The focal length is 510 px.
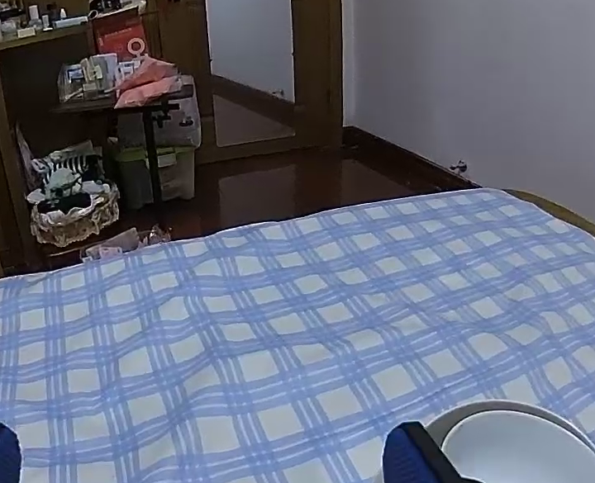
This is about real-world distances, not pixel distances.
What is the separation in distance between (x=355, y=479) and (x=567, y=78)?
1.489 m

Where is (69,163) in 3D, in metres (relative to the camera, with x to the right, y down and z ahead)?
(-0.691, -0.254, 1.444)

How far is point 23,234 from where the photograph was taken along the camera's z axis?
136.3 cm

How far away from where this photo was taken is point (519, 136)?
1.622m

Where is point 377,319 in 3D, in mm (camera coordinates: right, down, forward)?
(79, 74, 491)

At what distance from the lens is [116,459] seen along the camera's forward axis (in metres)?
0.339

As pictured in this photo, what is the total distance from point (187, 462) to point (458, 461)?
0.189 meters

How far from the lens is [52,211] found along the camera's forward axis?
1.313m

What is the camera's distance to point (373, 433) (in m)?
0.370

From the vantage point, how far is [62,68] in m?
1.370

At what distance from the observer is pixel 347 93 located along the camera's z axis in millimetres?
2511

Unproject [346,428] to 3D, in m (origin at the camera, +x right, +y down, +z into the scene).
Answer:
(0.041, 0.141, 0.373)

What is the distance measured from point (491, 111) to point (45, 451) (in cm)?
176.2

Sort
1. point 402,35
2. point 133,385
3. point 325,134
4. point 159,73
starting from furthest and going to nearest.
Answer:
point 325,134 > point 402,35 > point 159,73 > point 133,385

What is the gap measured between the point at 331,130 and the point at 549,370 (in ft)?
7.189

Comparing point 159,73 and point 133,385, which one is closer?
point 133,385

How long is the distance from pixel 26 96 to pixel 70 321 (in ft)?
4.050

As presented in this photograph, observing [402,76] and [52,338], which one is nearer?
[52,338]

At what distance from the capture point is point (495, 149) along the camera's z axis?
174.4 centimetres

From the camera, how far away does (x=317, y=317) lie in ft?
1.638

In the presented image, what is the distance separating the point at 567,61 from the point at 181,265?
4.577ft

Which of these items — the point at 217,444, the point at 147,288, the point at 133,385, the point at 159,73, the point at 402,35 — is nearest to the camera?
the point at 217,444

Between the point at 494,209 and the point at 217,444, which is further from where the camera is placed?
the point at 494,209
